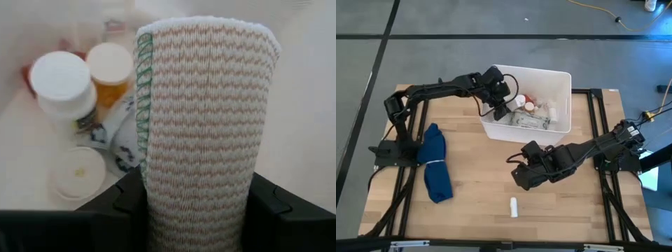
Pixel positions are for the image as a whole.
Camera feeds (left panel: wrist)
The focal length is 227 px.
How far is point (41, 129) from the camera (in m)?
0.233
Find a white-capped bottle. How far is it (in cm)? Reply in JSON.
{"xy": [62, 83], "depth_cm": 15.8}
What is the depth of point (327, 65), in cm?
38.5
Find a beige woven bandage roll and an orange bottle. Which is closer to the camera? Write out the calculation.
Beige woven bandage roll: at (203, 119), depth ≈ 6.3 cm
Orange bottle: at (111, 66), depth ≈ 19.8 cm
Compare the depths: 6.3 < 19.8
Answer: beige woven bandage roll
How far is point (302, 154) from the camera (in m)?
0.311
